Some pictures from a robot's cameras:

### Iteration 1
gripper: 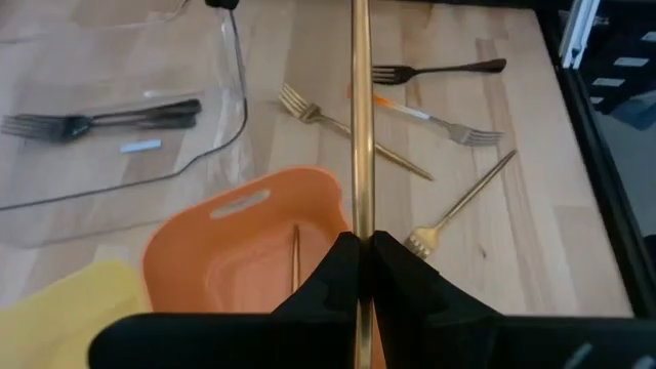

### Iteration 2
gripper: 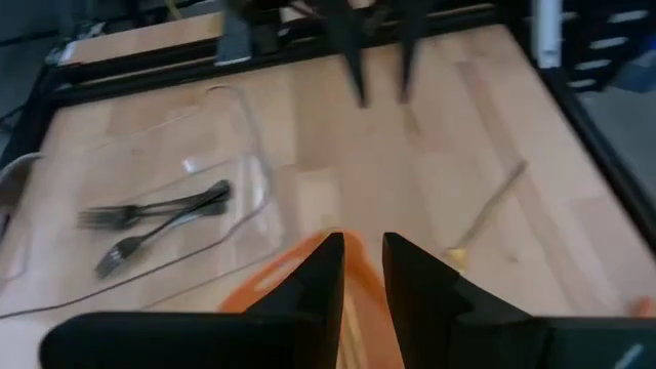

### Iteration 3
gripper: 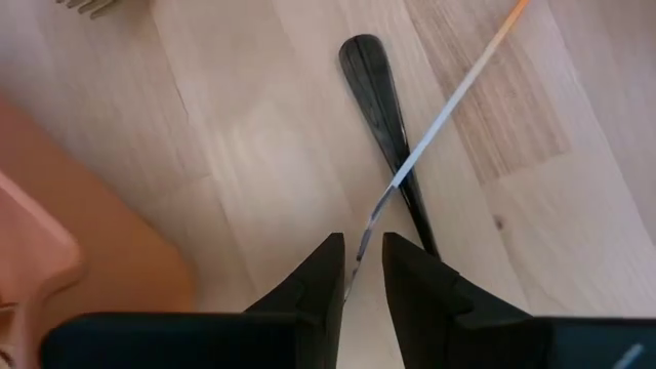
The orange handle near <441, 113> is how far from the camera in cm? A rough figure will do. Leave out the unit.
12

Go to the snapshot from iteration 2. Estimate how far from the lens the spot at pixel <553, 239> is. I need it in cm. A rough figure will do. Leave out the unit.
33

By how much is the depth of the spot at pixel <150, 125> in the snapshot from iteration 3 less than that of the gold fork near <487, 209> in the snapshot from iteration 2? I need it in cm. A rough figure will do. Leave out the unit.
22

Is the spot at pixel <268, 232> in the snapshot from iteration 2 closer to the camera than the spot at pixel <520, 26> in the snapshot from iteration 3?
no

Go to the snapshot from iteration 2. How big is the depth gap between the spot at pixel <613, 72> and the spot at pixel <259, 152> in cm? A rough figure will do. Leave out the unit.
15

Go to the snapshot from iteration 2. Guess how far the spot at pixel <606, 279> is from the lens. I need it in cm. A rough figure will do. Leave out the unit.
30

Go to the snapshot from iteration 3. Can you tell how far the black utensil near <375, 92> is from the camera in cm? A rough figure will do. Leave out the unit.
12

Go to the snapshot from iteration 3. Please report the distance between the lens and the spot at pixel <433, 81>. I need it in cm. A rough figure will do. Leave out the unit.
12

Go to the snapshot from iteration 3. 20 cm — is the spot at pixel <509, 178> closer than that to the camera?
yes

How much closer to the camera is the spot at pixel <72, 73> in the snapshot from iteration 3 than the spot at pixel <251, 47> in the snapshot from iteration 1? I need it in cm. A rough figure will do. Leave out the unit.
26

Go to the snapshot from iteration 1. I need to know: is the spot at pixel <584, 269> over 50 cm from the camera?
no

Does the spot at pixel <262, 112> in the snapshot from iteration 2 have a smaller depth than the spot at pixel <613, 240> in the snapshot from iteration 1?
no

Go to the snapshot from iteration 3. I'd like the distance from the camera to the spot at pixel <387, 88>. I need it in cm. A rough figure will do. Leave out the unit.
12

